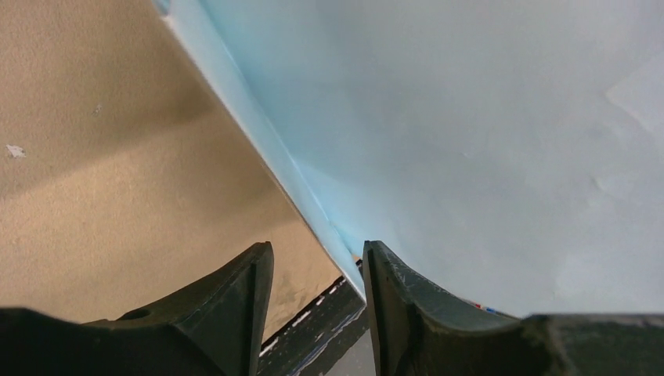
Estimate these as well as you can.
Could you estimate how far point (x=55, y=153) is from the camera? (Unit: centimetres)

15.9 centimetres.

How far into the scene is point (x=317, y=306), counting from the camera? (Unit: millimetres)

355 millimetres.

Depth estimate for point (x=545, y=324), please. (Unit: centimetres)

3.2 centimetres.

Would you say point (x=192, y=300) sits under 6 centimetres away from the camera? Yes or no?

No.

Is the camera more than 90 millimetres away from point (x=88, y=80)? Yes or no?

Yes.

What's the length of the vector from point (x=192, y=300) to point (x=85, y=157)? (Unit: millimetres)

135 millimetres.

